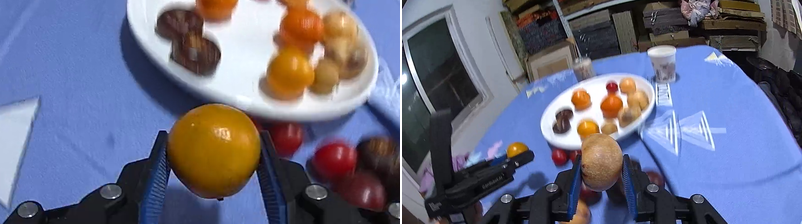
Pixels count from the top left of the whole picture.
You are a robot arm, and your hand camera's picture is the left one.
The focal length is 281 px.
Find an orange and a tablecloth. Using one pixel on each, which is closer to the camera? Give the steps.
Orange: pixel (214, 151), depth ≈ 9.4 cm
Tablecloth: pixel (44, 61), depth ≈ 21.9 cm
Comparison: 9.4 < 21.9
Closer to the camera: orange
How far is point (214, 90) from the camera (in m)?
0.180
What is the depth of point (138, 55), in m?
0.244
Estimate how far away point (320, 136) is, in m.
0.214
